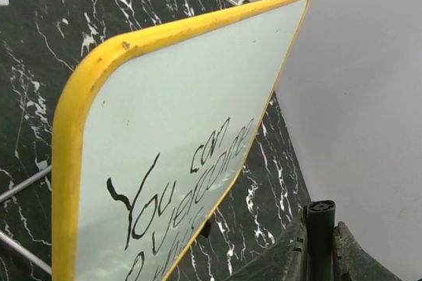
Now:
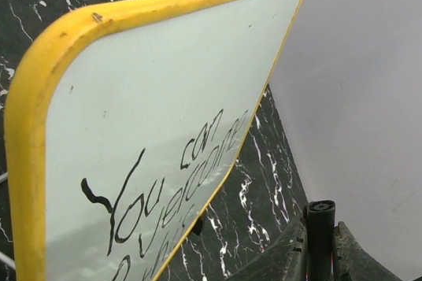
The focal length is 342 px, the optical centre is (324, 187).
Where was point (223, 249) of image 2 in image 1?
[231, 252]
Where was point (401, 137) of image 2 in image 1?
[404, 143]
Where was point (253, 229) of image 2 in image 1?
[259, 233]
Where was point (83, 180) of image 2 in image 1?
[109, 179]
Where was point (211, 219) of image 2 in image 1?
[219, 222]
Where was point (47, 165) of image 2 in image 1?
[82, 165]
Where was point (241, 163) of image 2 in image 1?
[248, 169]
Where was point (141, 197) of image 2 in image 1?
[155, 197]
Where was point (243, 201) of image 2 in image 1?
[250, 205]
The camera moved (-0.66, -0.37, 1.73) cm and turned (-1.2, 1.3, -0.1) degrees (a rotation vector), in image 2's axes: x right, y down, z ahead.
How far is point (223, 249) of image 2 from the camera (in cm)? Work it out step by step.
Same point in image 1: (231, 252)
Lens distortion: small
With the camera's turn undone = (231, 252) rotated by (1.2, -1.3, 0.1) degrees = (223, 245)
Disparity in y = 245 - 249 = -4 px, too small to triangulate
Estimated depth ≈ 47.4 cm
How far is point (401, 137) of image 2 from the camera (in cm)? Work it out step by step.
Same point in image 1: (404, 143)
Lens distortion: small
With the camera's turn undone = (404, 143) rotated by (1.2, -1.3, 0.1) degrees = (396, 136)
Disparity in x = 396 - 401 = -5 px, too small to triangulate
Estimated depth ≈ 72.7 cm
